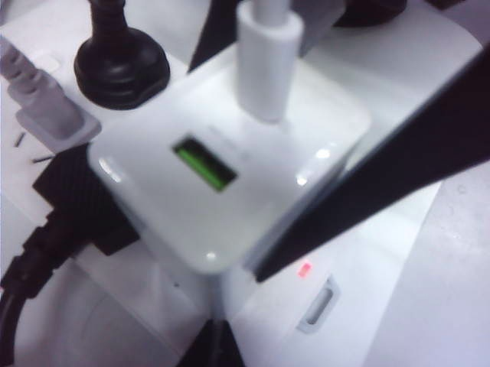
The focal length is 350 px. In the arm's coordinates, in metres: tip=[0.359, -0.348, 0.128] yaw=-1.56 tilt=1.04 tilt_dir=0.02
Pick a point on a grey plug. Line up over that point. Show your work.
Grey plug: at (65, 116)
Where the gripper would land: (217, 323)
Error right in the picture: about -0.069 m
Error up in the picture: about 0.081 m
Picture right, in the arm's axes = (cos(yaw), sin(yaw)) = (cos(-1.56), sin(-1.56)) = (0.011, -1.000)
Picture up, in the arm's axes = (-sin(yaw), cos(yaw)) = (1.000, 0.011)
Move = error right * picture right + error up * picture up = -0.069 * (0.011, -1.000) + 0.081 * (1.000, 0.011) = (0.080, 0.070) m
Target = tip + move = (0.359, -0.348) + (0.080, 0.070) = (0.439, -0.278) m
Distance to move = sqrt(0.080^2 + 0.070^2) = 0.106 m
Lined up before moving (within 0.02 m)? 0.106 >= 0.02, so no
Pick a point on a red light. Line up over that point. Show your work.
Red light: at (305, 269)
Where the gripper would land: (217, 323)
Error right in the picture: about 0.031 m
Error up in the picture: about 0.029 m
Picture right, in the arm's axes = (cos(yaw), sin(yaw)) = (cos(-1.56), sin(-1.56)) = (0.011, -1.000)
Picture up, in the arm's axes = (-sin(yaw), cos(yaw)) = (1.000, 0.011)
Move = error right * picture right + error up * picture up = 0.031 * (0.011, -1.000) + 0.029 * (1.000, 0.011) = (0.029, -0.031) m
Target = tip + move = (0.359, -0.348) + (0.029, -0.031) = (0.388, -0.379) m
Distance to move = sqrt(0.029^2 + (-0.031)^2) = 0.042 m
Lined up before moving (within 0.02 m)? 0.042 >= 0.02, so no
